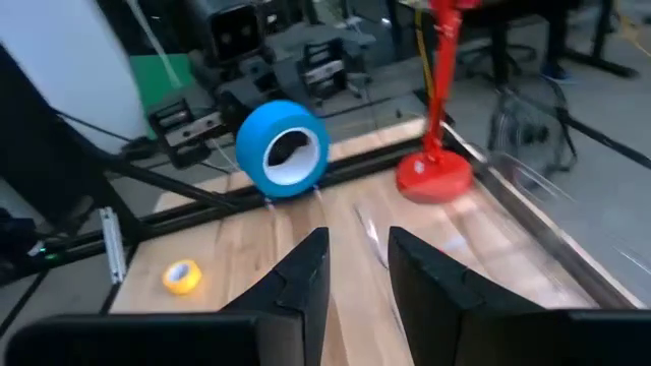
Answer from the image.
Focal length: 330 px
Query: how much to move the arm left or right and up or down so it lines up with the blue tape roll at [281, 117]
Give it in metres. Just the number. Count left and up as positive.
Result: [+0.042, +0.022]
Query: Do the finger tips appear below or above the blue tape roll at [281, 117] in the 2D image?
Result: below
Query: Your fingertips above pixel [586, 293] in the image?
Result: yes
